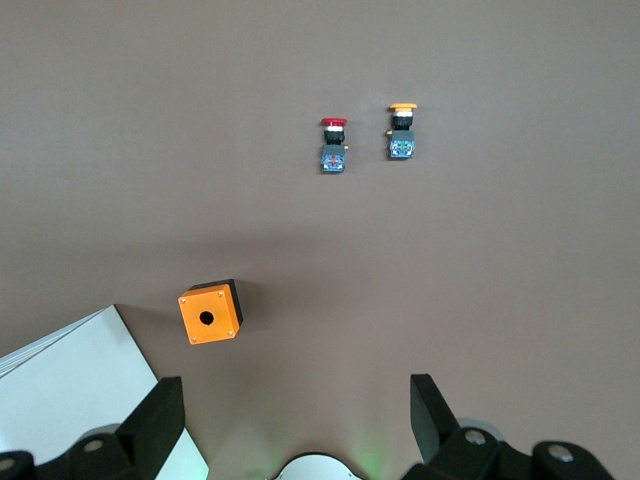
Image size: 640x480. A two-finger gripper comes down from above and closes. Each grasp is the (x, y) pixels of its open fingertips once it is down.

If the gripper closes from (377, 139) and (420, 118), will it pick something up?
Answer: Yes

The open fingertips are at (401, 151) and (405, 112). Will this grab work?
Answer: No

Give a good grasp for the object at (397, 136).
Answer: [[380, 131], [418, 132]]

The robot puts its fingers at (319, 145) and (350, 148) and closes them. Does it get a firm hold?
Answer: Yes

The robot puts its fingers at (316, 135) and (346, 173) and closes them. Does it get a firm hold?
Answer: Yes

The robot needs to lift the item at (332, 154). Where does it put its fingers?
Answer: [[316, 145], [353, 146]]

